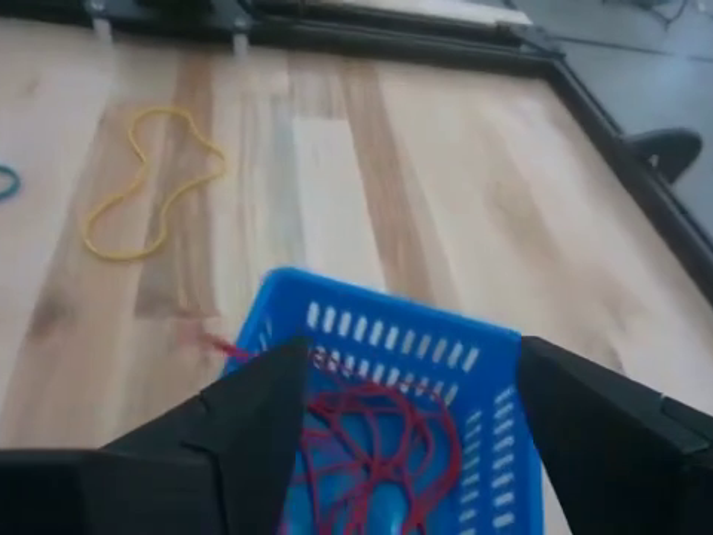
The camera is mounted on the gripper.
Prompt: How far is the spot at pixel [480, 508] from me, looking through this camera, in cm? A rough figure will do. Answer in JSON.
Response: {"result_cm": 18}

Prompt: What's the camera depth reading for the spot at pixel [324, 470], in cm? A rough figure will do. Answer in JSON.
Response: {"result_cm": 20}

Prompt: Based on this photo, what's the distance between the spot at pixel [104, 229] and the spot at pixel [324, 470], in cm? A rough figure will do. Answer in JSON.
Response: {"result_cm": 18}

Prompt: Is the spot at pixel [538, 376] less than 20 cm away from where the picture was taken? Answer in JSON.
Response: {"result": true}

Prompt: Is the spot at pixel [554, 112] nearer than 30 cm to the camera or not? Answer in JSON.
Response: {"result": false}

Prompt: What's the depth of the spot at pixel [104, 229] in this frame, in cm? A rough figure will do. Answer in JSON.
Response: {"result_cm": 27}

